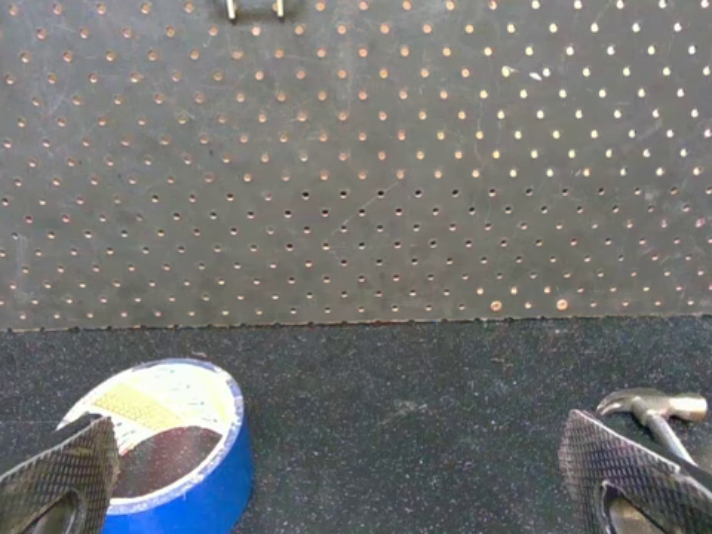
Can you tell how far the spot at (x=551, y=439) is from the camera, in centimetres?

Approx. 28.3 centimetres

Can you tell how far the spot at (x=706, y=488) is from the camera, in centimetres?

Approx. 6.8 centimetres

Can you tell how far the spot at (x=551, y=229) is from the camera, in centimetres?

Approx. 35.1 centimetres

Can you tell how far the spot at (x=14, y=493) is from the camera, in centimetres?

Approx. 6.6 centimetres

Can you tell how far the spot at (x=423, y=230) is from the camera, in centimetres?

Approx. 34.7 centimetres

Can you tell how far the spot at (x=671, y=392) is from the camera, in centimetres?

Approx. 31.5 centimetres

